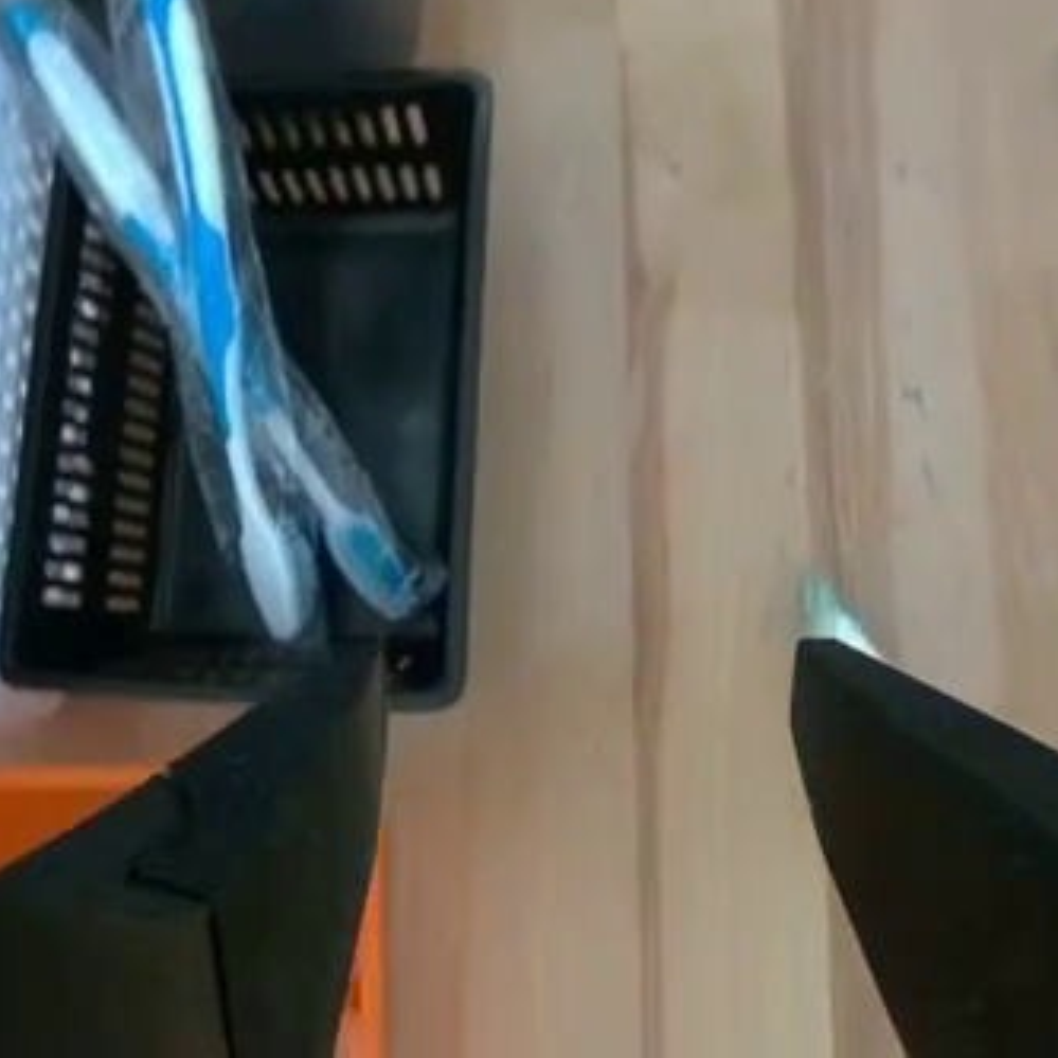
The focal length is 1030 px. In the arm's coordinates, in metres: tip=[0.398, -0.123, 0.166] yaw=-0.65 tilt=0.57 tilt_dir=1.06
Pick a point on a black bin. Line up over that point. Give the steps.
Black bin: pixel (414, 360)
Spot straight below the gripper: (585, 701)
Error right in the picture ≈ -0.046 m
Error up in the picture ≈ 0.096 m
Picture right, in the arm's axes = (cos(yaw), sin(yaw)) = (cos(-0.65), sin(-0.65)) = (0.796, -0.605)
Picture up, in the arm's axes = (-sin(yaw), cos(yaw)) = (0.605, 0.796)
Move = error right × picture right + error up × picture up = -0.046 × (0.796, -0.605) + 0.096 × (0.605, 0.796) = (0.021, 0.104) m
Target = tip + move = (0.398, -0.123) + (0.021, 0.104) = (0.419, -0.019) m
Distance to move = √(0.021² + 0.104²) = 0.106 m
Already lined up (within 0.02 m)? 0.106 ≥ 0.02, so no
